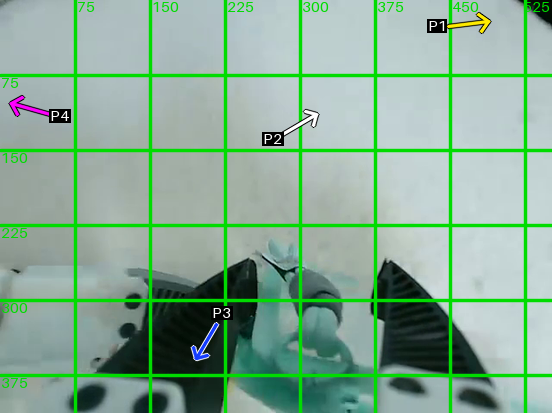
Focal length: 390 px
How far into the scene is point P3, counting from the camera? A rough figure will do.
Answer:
88 millimetres.
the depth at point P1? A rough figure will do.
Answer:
376 millimetres.
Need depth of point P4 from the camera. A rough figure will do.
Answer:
348 millimetres.
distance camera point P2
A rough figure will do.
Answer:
350 millimetres.
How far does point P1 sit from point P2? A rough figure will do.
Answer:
195 millimetres.
